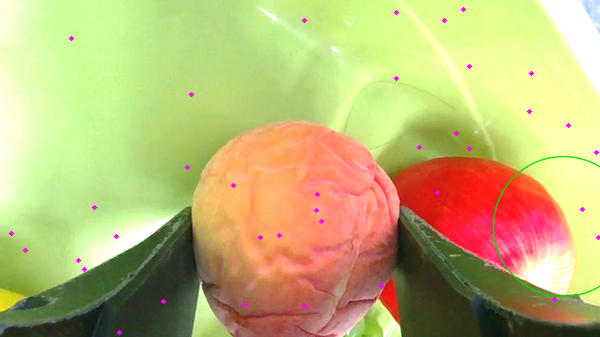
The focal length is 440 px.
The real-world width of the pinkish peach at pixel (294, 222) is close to 0.061 meters.
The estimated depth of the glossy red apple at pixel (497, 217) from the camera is 0.150 meters.
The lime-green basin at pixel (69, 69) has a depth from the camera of 0.125 meters.
